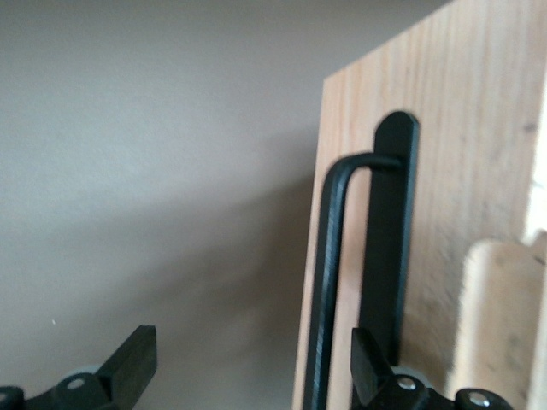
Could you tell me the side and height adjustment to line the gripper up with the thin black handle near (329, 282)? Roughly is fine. Right: 3 centimeters; up: 3 centimeters
